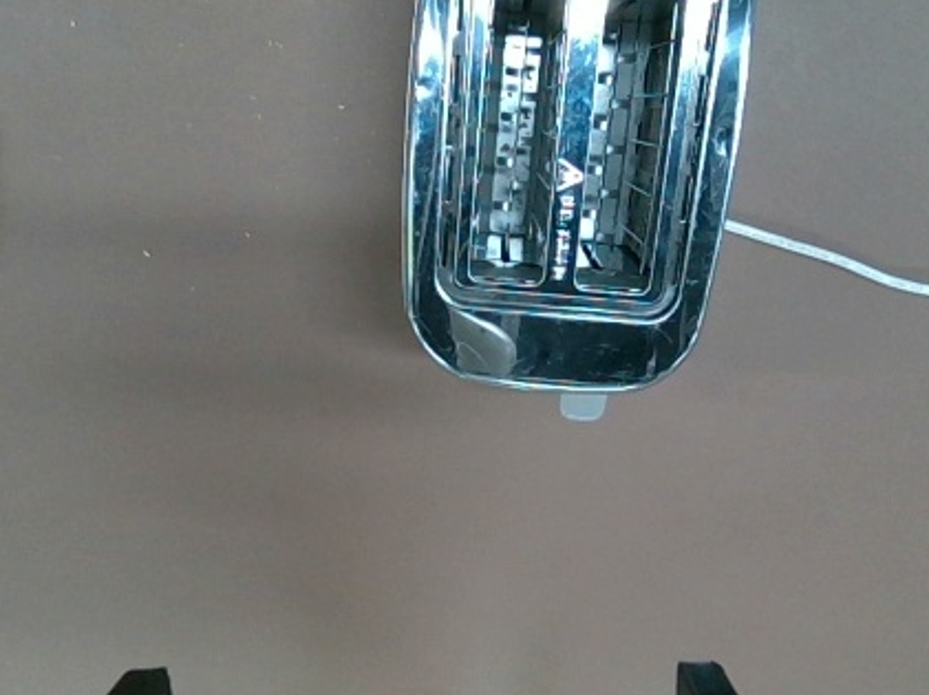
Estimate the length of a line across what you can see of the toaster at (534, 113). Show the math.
Real span ~ 15.1 cm
Opposite edges: (409, 101), (737, 133)
Apparent span = sqrt((737 - 409)**2 + (133 - 101)**2) = 330 px
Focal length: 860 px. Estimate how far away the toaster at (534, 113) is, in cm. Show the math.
Distance = focal length * real span / apparent span = 860 * 15.1 / 330 = 39.4 cm
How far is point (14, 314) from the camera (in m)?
0.613
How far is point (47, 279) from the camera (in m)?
0.604
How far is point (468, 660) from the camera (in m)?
0.689
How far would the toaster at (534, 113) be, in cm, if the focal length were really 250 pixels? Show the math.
Distance = focal length * real span / apparent span = 250 * 15.1 / 330 = 11.4 cm
